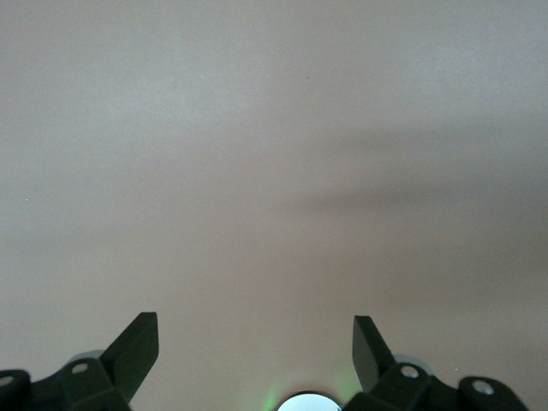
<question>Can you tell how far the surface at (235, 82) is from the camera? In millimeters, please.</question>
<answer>527 millimeters</answer>
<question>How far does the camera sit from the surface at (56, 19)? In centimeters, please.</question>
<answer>50.8 centimeters</answer>
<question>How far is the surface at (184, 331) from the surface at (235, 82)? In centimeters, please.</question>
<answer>47.7 centimeters</answer>
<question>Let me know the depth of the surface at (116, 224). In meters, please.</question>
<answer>0.597 meters</answer>
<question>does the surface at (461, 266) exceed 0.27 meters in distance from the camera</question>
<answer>yes</answer>
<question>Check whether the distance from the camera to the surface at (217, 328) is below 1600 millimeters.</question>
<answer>yes</answer>
